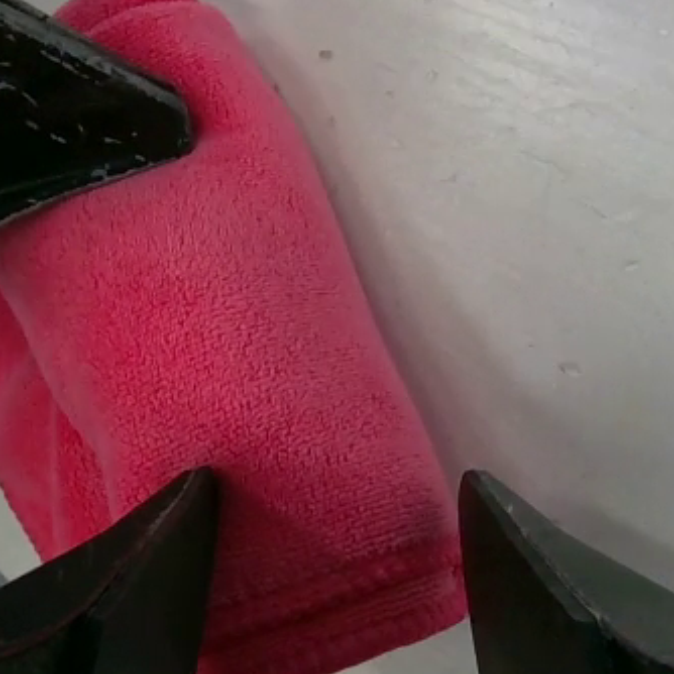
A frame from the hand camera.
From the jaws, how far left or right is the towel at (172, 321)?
Around 3.2 centimeters to the left.

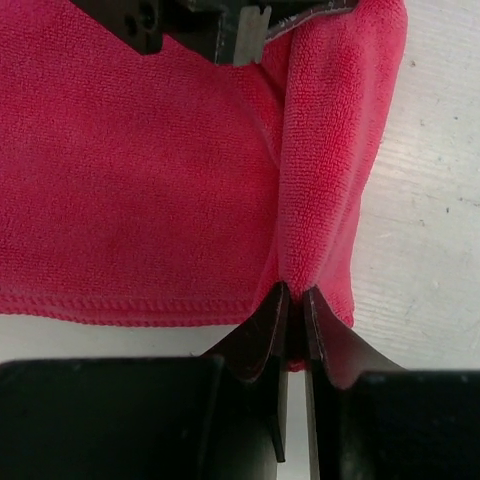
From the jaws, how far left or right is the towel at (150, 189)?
Around 6.1 centimeters to the left.

